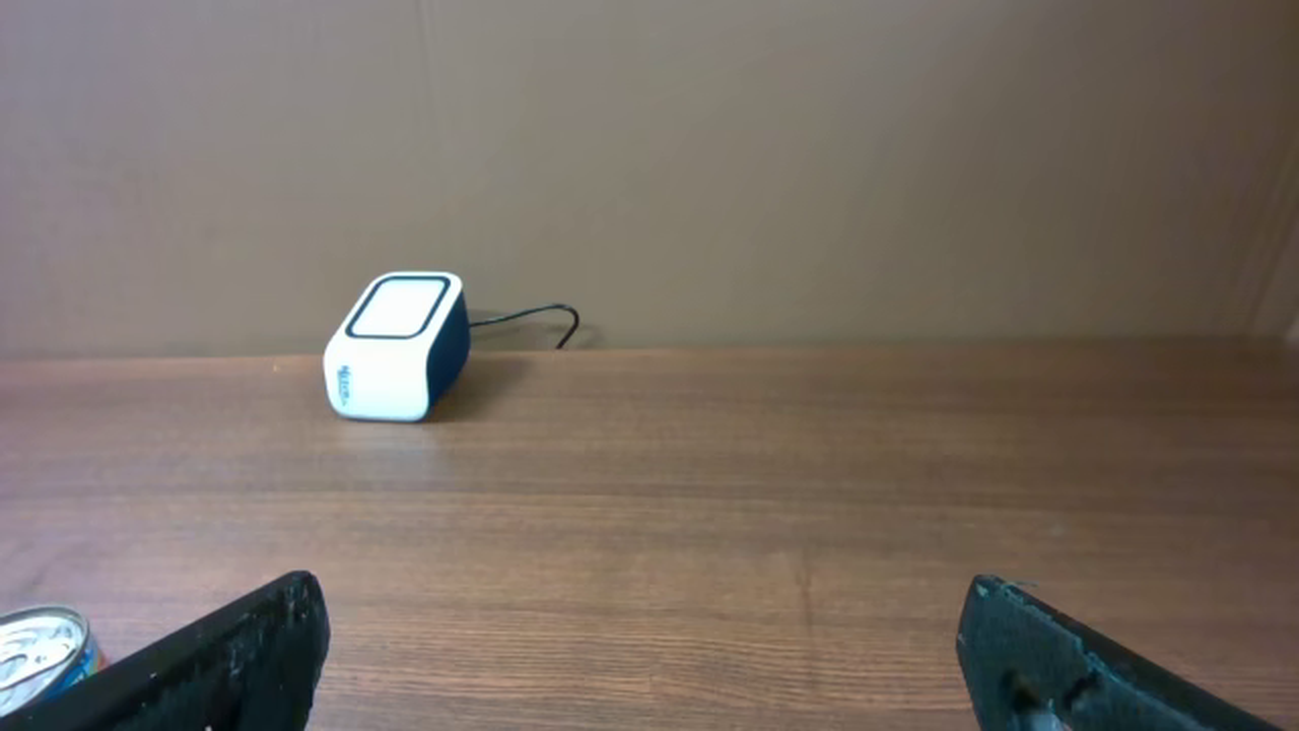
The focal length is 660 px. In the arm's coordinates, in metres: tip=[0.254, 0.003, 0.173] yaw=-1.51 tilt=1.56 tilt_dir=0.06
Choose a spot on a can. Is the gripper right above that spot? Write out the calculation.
Can: at (51, 656)
Going straight down, the gripper lands: below the image
Error right in the image ~ -0.269 m
Error up in the image ~ 0.132 m
Image right, in the arm's axes = (cos(yaw), sin(yaw)) = (cos(-1.51), sin(-1.51)) = (0.061, -0.998)
Image up, in the arm's axes = (-sin(yaw), cos(yaw)) = (0.998, 0.061)
Move = error right * image right + error up * image up = -0.269 * (0.061, -0.998) + 0.132 * (0.998, 0.061) = (0.115, 0.277) m
New position = tip + move = (0.254, 0.003) + (0.115, 0.277) = (0.369, 0.280) m
Length of the move = sqrt(0.115**2 + 0.277**2) = 0.300 m
Lined up (within 0.02 m)? 0.300 >= 0.02, so no
